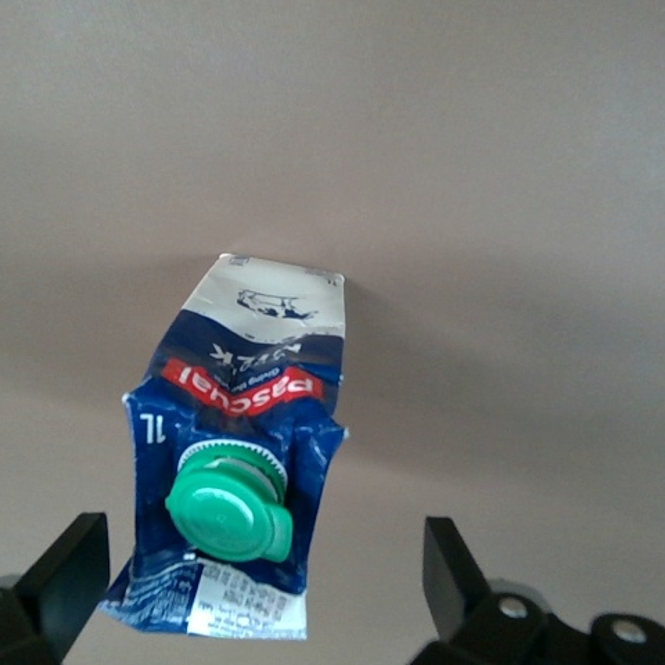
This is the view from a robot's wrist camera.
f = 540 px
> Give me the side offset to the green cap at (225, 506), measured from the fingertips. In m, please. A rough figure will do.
Left: 0.01 m
